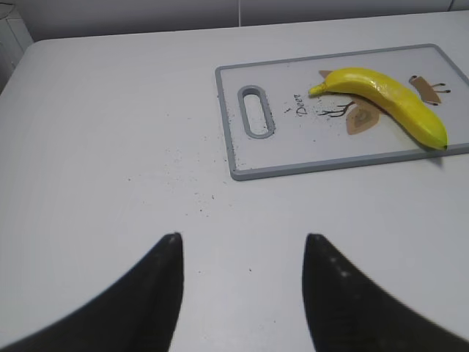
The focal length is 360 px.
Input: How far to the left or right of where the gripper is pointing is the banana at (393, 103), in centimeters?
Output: Estimate: 20 centimeters right.
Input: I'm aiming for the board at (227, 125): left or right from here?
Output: Pretty sure it's left.
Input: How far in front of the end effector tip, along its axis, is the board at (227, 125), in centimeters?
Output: It's 37 centimeters.
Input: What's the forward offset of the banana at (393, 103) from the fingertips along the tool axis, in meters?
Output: The banana at (393, 103): 0.36 meters.
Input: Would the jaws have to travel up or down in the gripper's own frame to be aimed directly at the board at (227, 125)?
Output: It's down in the gripper's frame.
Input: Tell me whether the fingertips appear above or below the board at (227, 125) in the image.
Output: In the image, the fingertips are below the board at (227, 125).
